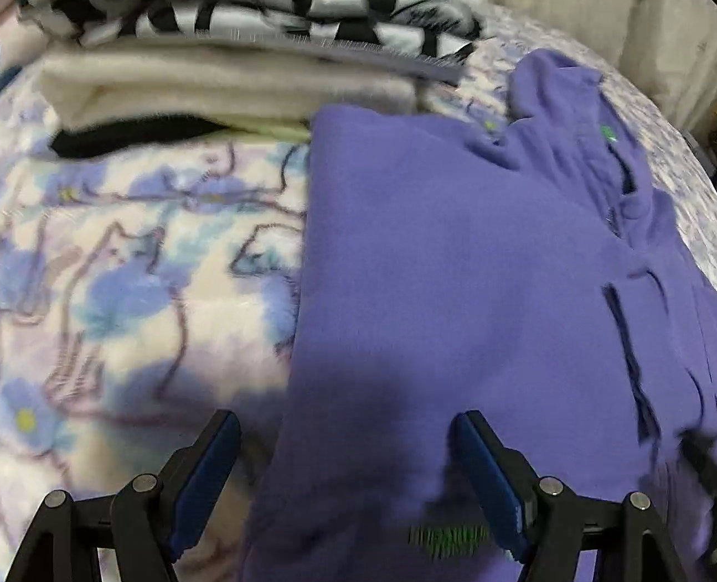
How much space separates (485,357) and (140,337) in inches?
5.59

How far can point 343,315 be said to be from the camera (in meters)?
0.124

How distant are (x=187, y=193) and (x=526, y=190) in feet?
0.657

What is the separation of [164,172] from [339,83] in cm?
11.6

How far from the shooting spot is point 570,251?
0.167 meters

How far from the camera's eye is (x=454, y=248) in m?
0.148

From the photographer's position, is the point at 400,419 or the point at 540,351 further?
the point at 540,351

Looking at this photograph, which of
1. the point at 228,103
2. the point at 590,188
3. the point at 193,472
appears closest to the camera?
the point at 193,472

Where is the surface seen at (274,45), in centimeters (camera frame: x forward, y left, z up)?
(14.7, 4.3, 13.6)

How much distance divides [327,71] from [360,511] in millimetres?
213

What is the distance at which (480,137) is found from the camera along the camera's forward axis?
21.5 cm

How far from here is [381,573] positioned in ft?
0.280

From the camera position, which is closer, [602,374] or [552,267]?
[602,374]

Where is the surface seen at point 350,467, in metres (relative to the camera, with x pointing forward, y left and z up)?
(0.098, 0.002, -0.056)

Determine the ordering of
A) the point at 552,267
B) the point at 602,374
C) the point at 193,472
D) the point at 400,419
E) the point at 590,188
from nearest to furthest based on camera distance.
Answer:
the point at 193,472, the point at 400,419, the point at 602,374, the point at 552,267, the point at 590,188

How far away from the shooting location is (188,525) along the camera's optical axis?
0.059 meters

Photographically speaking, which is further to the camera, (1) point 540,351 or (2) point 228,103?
(2) point 228,103

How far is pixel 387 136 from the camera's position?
179 mm

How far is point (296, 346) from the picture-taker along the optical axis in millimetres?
117

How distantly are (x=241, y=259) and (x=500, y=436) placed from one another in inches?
5.32

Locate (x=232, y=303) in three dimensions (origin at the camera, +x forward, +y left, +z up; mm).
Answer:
(140, 54, -5)

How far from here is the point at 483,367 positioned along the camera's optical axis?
12.3cm

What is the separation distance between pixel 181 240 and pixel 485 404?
0.155 metres
